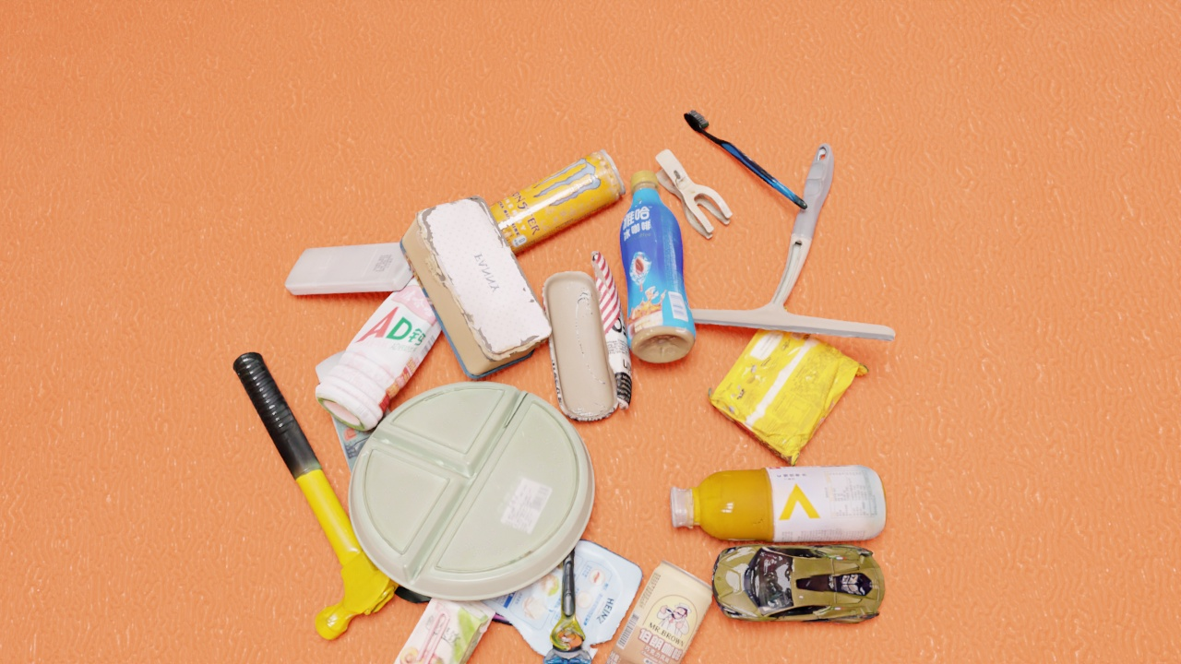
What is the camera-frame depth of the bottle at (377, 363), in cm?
85.4
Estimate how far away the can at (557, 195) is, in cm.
89.9
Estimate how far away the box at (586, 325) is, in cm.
84.1
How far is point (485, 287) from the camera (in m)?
0.81
